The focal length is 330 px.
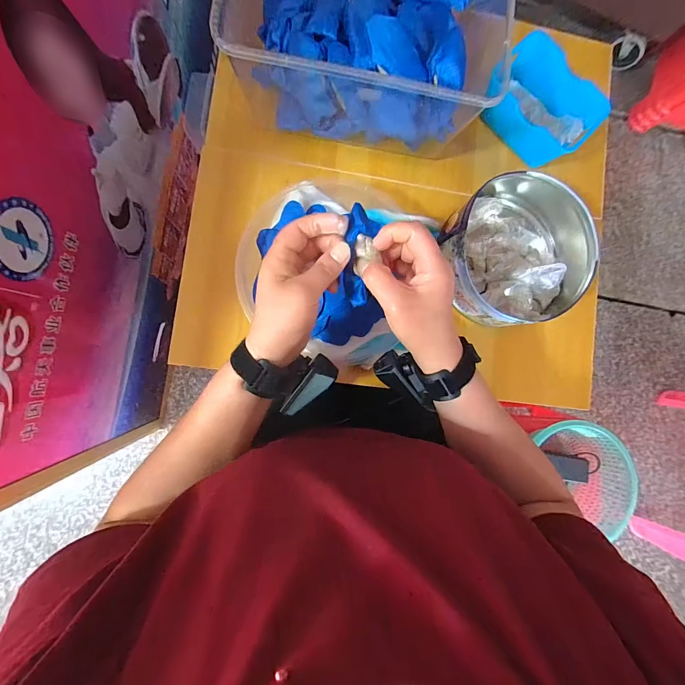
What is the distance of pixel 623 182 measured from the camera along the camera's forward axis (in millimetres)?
1030

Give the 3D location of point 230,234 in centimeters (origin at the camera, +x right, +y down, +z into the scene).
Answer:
(-14.9, -14.3, 44.5)

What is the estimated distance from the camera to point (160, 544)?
0.731 feet

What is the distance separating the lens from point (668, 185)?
1.054 meters

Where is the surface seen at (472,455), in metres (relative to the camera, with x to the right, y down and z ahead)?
(0.136, 0.119, 0.350)

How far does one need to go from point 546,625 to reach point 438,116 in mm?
479

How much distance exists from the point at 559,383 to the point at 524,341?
0.084m

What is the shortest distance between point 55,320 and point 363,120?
47.9cm

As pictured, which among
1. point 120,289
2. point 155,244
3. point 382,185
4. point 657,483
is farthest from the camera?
point 657,483

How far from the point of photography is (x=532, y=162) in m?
0.482

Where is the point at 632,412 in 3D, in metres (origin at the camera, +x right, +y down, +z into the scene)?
(0.865, 0.210, 0.998)

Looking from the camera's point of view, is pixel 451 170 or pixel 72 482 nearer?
pixel 451 170

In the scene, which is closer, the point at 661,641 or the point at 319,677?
the point at 319,677

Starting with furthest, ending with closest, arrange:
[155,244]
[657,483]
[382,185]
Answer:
[657,483] → [155,244] → [382,185]

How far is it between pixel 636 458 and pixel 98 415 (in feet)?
4.511

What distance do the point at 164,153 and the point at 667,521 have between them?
62.82 inches

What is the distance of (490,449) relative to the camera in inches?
13.21

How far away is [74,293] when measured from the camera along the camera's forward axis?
47.1 cm

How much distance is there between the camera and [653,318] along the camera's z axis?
39.76 inches

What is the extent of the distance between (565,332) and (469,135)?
1.053ft

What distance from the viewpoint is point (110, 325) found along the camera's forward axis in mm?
566

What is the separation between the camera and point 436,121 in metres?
0.407

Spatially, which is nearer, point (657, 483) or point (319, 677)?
point (319, 677)
